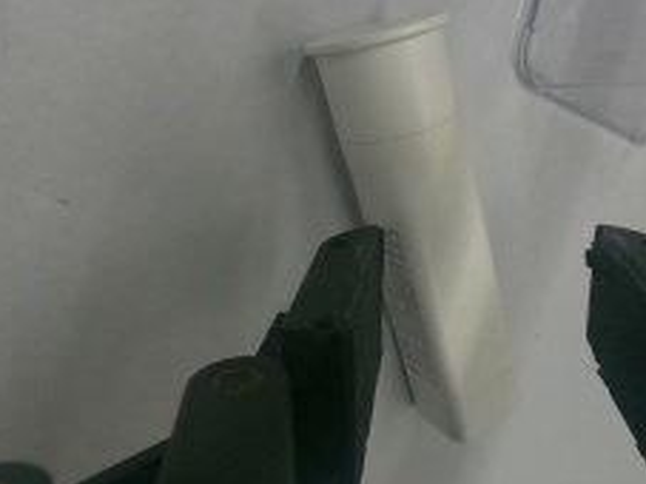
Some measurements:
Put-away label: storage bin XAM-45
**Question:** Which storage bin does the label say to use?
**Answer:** The label says to use storage bin XAM-45.

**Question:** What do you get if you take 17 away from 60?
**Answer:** Taking 17 away from 60 leaves 43.

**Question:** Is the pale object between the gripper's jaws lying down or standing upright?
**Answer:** Lying down

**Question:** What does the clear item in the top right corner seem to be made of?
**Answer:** Clear plastic, by the look of it

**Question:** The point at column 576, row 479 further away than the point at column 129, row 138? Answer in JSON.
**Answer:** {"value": true}

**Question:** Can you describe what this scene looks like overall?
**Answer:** A pale, tapered tube with small print along its side lies on a plain whitish surface. Dark gripper jaws are on either side of it, and the edge of something clear shows in the top right corner.

